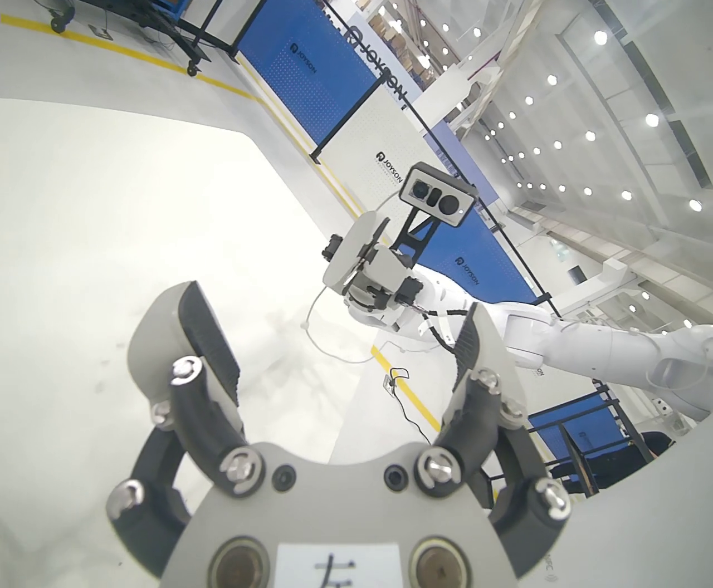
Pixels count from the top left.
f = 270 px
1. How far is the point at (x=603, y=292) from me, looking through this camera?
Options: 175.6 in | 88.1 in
175.6 in
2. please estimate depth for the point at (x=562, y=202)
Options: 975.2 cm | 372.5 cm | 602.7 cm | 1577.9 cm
602.7 cm
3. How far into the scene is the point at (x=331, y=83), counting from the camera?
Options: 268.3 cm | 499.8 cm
268.3 cm
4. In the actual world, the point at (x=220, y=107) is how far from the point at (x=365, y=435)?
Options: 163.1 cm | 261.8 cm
261.8 cm
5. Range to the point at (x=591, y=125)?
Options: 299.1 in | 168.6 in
168.6 in
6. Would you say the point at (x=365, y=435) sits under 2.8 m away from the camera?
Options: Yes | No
Yes
